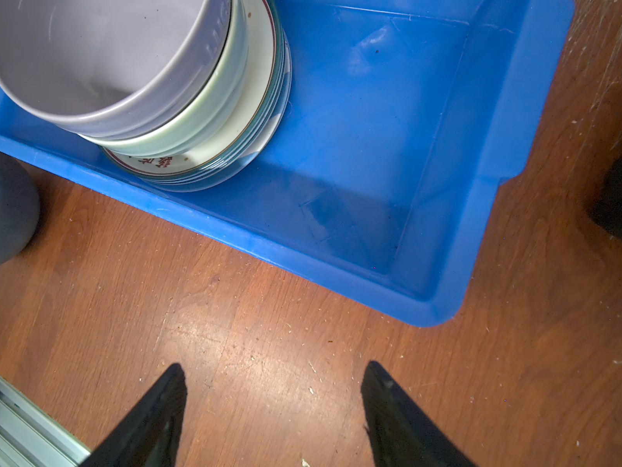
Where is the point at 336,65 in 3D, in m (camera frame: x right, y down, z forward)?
(0.021, -0.147, 0.247)

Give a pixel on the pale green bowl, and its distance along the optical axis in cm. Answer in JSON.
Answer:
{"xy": [205, 121], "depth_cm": 16.5}

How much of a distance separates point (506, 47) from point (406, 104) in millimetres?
89

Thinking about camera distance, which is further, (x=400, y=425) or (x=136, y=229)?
(x=136, y=229)

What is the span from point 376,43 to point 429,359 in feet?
0.848

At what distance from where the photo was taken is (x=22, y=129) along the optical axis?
0.639 feet

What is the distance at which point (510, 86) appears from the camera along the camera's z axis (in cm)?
14.1

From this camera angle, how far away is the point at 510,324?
0.733 ft

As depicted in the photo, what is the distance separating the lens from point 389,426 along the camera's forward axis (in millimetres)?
80

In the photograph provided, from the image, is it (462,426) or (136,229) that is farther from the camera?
(136,229)

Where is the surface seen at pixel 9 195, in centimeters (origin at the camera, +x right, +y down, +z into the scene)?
(-30.8, -3.6, 22.3)

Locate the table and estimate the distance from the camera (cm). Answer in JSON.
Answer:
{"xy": [278, 324], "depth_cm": 23.9}

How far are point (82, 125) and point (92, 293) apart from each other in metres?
0.216

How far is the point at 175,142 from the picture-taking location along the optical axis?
0.534ft

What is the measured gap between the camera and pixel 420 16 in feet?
0.793

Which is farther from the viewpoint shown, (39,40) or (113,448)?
(39,40)

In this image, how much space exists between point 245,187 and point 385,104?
0.471 feet

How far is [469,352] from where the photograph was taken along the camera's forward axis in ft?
0.735

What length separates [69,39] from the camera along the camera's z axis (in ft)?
0.527
